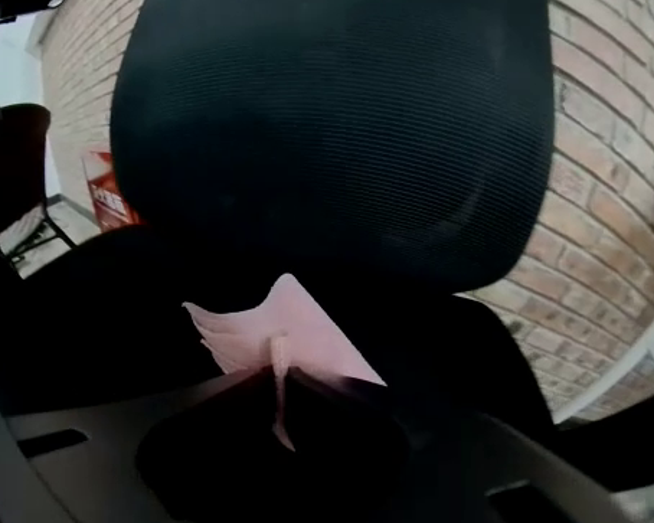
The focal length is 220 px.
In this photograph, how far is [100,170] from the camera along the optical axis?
323mm

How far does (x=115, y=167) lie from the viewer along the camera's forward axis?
18.8cm

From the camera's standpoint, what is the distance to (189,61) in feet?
0.391

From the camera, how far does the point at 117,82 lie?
0.411ft

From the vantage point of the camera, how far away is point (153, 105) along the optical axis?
0.461 feet

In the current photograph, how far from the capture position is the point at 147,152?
17.0cm

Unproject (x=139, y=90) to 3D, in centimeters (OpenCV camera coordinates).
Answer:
(-17.9, -17.7, 13.1)

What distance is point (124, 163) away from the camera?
183 mm

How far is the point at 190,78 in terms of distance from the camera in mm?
128

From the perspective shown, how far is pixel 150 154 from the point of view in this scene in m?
0.172
